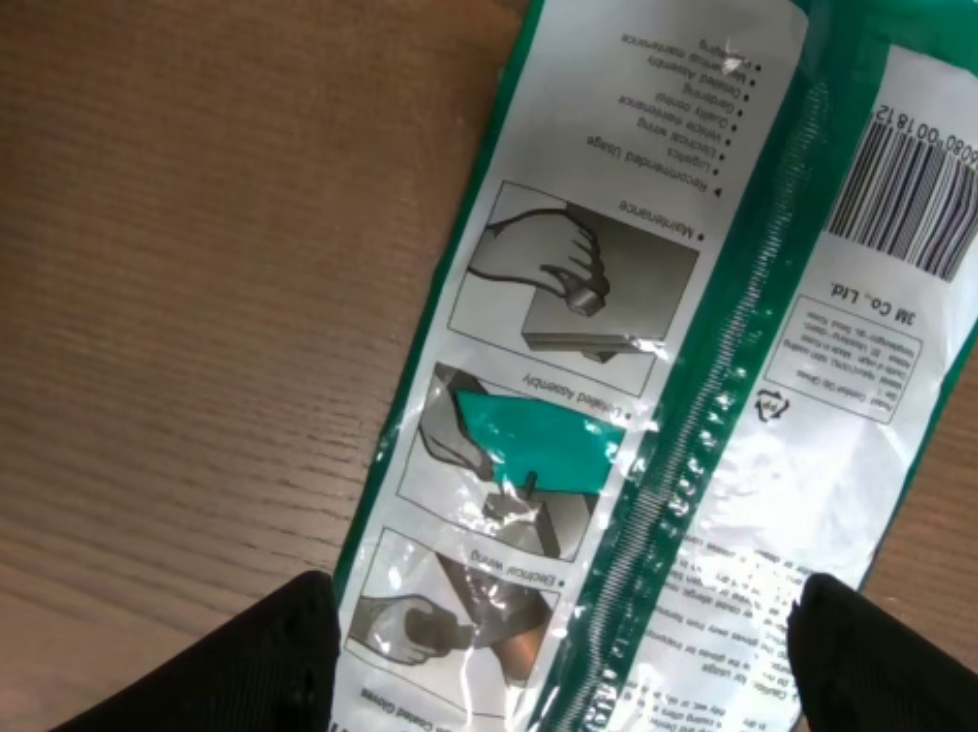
Viewed in portrait after an anticlockwise quarter-turn, does the barcode lie toward the top or bottom?
Answer:
top
Should a centred tool travel towards or away from the left side of the frame to grab the barcode?
Answer:
away from
